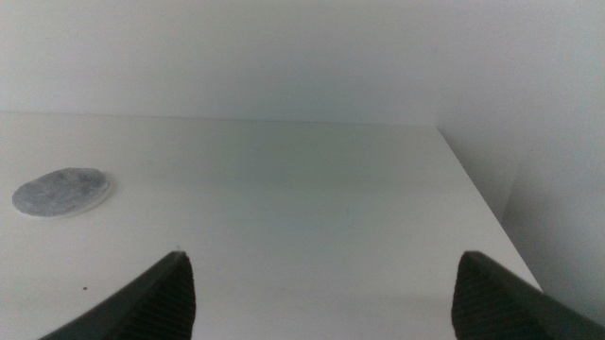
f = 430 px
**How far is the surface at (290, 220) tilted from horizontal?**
0 deg.

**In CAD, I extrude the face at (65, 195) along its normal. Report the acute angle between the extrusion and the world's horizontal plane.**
88 deg.

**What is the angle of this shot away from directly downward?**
62 deg.

